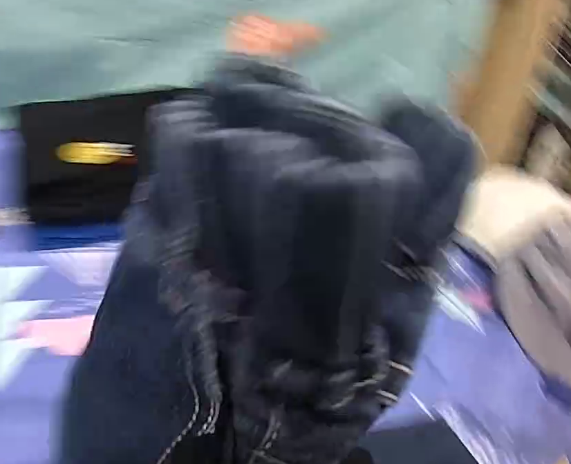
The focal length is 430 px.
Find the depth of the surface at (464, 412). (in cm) 38.1 cm.
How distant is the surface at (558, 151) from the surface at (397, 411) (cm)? 150.3 cm.
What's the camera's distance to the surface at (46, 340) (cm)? 31.0 cm.
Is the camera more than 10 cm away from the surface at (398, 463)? Yes.
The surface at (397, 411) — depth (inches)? 14.1 in.
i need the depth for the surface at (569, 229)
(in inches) 24.7 in.
